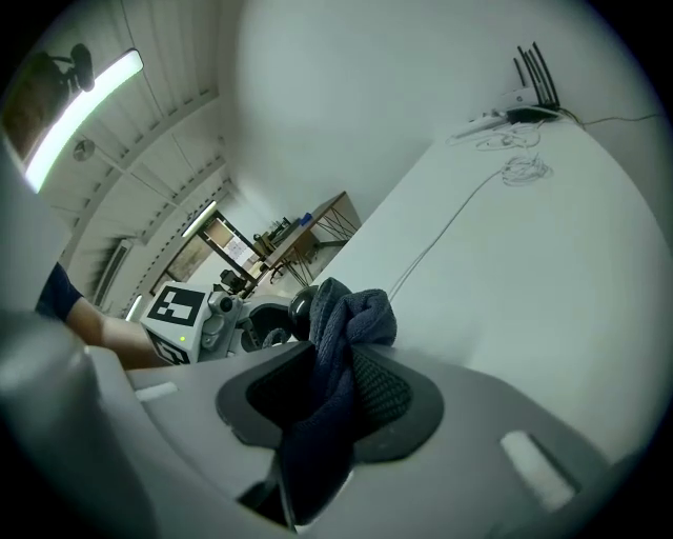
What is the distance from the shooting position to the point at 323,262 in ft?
8.13

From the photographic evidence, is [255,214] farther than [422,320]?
Yes

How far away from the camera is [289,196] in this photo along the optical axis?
2.15 meters

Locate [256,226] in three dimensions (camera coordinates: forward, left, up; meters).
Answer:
(4.212, 2.239, 1.082)

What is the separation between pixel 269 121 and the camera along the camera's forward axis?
1176 mm

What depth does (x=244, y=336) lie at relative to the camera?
16.4 centimetres

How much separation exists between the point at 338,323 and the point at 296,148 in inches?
67.96

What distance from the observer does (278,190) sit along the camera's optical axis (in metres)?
2.22

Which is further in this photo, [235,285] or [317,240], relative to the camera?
[235,285]

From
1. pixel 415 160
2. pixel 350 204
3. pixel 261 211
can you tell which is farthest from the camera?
pixel 261 211

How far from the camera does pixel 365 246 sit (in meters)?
0.38

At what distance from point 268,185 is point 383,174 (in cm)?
200.8

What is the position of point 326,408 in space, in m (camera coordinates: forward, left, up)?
(0.077, 0.005, -0.087)

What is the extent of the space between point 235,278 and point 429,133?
501.4cm

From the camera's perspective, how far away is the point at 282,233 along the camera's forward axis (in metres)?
2.75

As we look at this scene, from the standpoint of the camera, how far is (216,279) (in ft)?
13.21

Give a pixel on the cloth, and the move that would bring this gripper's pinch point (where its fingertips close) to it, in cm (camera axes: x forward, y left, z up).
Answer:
[334,354], offset (-1.1, -0.7, -0.5)

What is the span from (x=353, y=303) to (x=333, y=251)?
7.895ft
